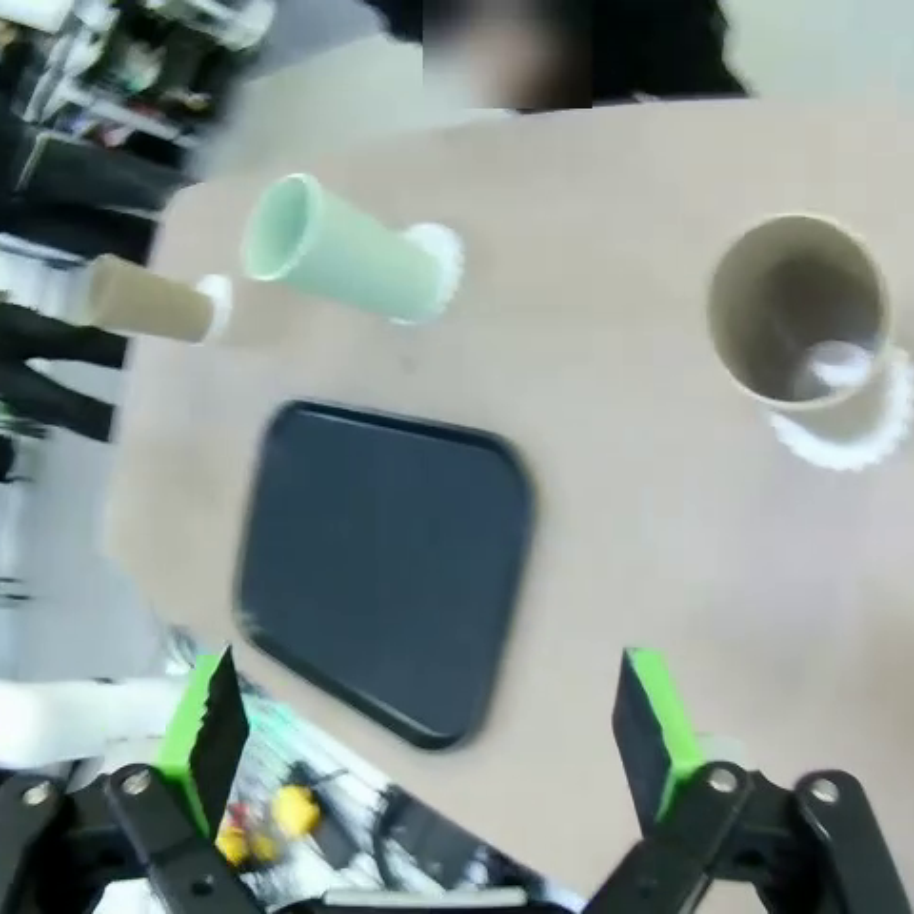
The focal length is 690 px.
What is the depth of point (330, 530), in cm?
65.2
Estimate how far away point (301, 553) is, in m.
0.677
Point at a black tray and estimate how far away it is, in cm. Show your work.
Location: (381, 570)
Edge pixels: (347, 705), (413, 419)
Size in pixels = sqrt((413 - 347)^2 + (705 - 419)^2) = 294 px
Actual size: about 26.3 cm
Depth = focal length * actual size / size in pixels = 690 * 26.3 / 294 = 61.7 cm
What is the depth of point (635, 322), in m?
0.467
